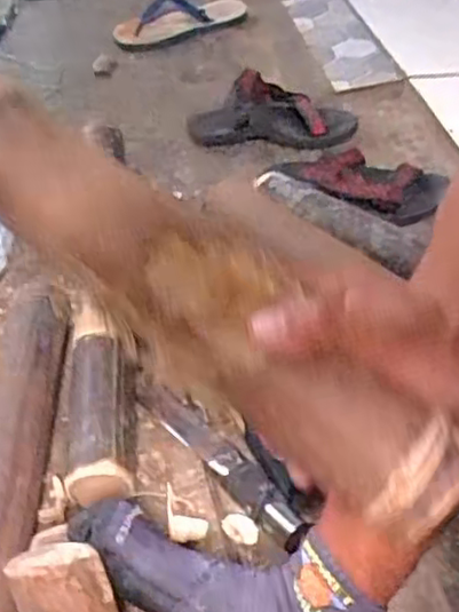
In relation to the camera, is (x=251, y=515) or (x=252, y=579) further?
(x=251, y=515)

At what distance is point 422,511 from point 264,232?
606mm

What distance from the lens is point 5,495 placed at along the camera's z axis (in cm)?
63.1

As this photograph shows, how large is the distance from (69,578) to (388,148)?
2.955ft

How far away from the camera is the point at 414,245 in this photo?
0.899 meters

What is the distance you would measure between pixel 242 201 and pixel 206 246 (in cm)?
58.8

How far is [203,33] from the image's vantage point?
1454 mm

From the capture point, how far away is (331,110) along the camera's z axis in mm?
1207

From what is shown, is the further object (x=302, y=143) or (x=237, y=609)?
(x=302, y=143)

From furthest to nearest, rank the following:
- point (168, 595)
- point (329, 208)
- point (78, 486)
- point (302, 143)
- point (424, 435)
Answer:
1. point (302, 143)
2. point (329, 208)
3. point (78, 486)
4. point (168, 595)
5. point (424, 435)

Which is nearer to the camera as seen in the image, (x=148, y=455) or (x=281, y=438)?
(x=281, y=438)

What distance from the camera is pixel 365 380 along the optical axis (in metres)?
0.335

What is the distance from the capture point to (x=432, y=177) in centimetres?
107.1

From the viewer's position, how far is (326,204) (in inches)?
38.14

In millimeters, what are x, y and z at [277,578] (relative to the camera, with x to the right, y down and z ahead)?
(35, 196, 533)

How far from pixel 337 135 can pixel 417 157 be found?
132 mm

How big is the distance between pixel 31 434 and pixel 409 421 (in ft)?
1.482

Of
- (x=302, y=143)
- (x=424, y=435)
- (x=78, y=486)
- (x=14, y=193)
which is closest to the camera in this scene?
(x=424, y=435)

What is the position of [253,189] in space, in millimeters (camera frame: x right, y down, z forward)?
(30, -149, 967)

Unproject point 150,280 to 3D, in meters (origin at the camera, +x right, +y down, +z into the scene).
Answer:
(-0.037, -0.012, 0.348)

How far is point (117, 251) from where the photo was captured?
0.355 metres

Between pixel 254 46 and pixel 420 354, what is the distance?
1181mm

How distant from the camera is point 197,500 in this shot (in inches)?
27.17
